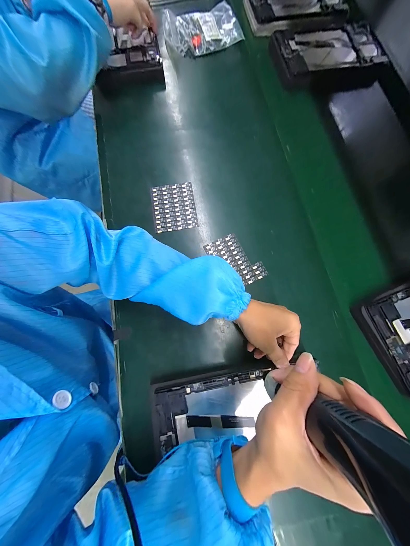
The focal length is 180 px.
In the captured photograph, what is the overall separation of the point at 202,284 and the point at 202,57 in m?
0.591

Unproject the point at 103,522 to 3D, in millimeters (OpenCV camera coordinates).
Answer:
(-110, 270, 190)

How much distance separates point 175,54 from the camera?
427mm

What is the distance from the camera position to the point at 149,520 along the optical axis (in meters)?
0.171

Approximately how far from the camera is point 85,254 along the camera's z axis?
0.678 ft

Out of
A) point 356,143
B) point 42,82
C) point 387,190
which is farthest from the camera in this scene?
point 387,190

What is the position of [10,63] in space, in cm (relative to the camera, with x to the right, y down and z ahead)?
(-29.7, -32.0, 26.8)

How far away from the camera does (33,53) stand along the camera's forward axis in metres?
0.275

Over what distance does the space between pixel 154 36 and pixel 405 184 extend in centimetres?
127.3

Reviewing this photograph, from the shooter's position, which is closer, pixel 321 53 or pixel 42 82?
pixel 42 82

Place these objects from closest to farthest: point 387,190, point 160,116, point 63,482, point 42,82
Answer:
point 63,482
point 42,82
point 160,116
point 387,190

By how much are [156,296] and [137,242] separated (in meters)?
0.083

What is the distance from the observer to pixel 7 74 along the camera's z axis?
0.900 ft

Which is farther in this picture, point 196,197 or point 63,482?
point 196,197

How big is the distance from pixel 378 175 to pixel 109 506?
1477mm

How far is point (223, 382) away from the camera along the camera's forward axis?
0.844ft

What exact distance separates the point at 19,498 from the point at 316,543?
37.0 centimetres

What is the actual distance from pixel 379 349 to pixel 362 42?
0.728 metres

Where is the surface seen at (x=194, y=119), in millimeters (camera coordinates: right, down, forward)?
(-23, -348, 398)

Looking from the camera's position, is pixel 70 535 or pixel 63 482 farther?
pixel 63 482

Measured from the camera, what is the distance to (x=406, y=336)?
28.0cm

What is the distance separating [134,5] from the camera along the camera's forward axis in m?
0.343

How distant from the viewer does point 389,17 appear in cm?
67.2
